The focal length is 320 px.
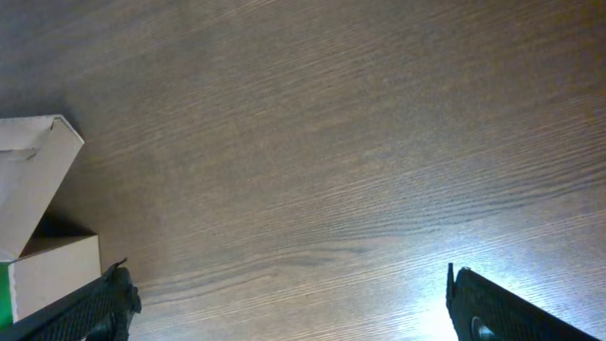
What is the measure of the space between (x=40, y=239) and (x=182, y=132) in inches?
7.98

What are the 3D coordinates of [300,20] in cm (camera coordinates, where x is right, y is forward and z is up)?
(-0.3, 33.0, 15.5)

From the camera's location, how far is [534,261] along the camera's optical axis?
1.051 ft

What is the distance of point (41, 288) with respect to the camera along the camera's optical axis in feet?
0.956

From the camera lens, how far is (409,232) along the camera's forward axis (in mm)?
330

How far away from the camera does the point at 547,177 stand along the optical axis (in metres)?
0.316

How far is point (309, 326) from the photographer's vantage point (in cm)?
34.5

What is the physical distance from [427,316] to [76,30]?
492mm

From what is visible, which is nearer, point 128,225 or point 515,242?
point 515,242

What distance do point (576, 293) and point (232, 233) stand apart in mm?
345

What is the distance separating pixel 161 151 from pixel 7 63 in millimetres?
218

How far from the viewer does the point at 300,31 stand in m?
0.331

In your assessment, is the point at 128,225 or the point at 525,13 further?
the point at 128,225

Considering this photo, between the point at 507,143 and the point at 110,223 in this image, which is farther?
the point at 110,223

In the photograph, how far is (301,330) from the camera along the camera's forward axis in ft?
1.134

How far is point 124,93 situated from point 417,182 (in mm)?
330

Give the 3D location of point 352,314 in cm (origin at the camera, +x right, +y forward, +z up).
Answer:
(5.1, 34.0, -15.0)

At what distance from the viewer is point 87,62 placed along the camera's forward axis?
35.5 centimetres

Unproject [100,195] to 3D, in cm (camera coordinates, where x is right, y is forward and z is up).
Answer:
(-23.1, 36.0, -2.9)

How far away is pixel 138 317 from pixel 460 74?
1.424ft

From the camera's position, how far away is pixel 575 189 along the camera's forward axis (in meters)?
0.314
